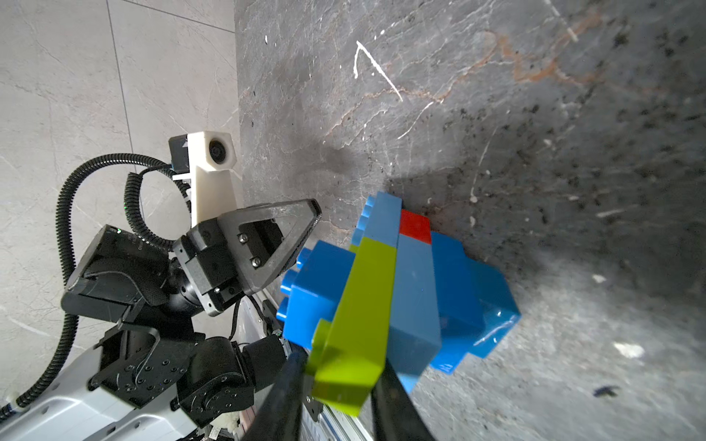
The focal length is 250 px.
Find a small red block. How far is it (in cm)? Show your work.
Pixel: (414, 227)
Opposite edges: (400, 221), (430, 231)
Size in the image = √((430 - 400)² + (231 - 221)²) = 32 px
True size ≈ 1.8 cm
Distance = focal length × true size / size in the image = 250 × 1.8 / 32 = 14.1 cm
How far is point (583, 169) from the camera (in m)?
0.104
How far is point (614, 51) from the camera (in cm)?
9.3
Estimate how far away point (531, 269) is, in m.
0.123
